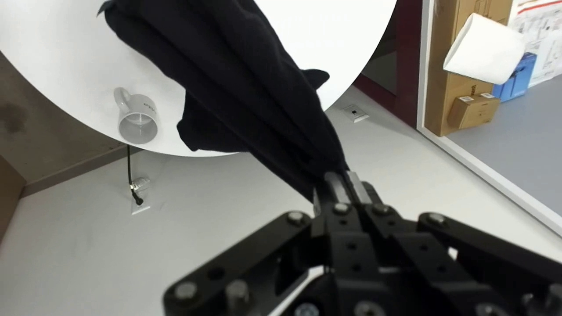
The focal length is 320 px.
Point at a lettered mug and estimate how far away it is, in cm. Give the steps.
Location: (142, 110)
Opposite edges: (134, 94), (140, 143)
Apparent size = √((140 − 134)² + (143 − 94)²) = 49 px
Physical size ≈ 10.9 cm
Depth = focal length × physical size ÷ apparent size = 320 × 10.9 ÷ 49 = 71.2 cm
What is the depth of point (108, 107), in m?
0.717
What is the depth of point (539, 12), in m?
0.982
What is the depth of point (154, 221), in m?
1.076
